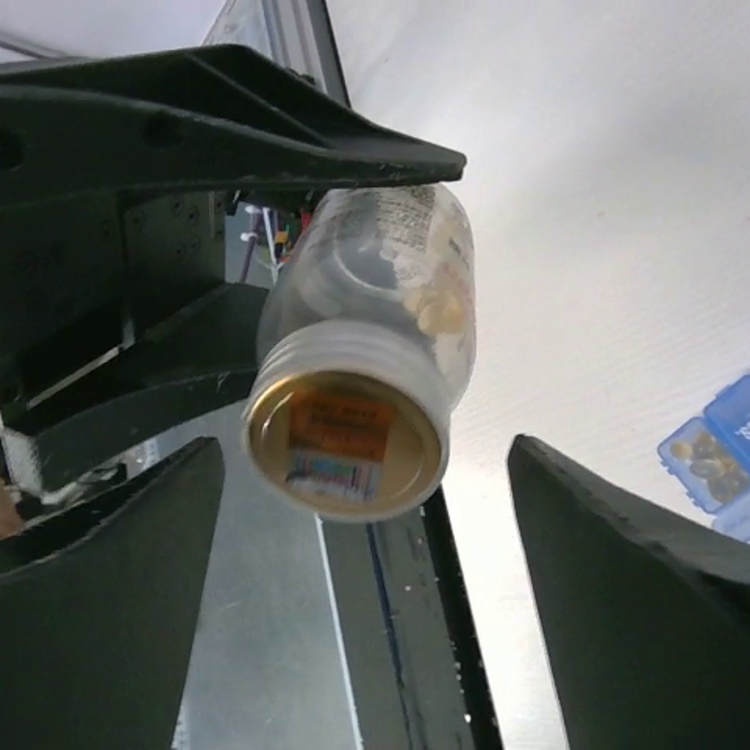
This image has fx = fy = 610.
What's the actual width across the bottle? 2 inches
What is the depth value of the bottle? 4 inches
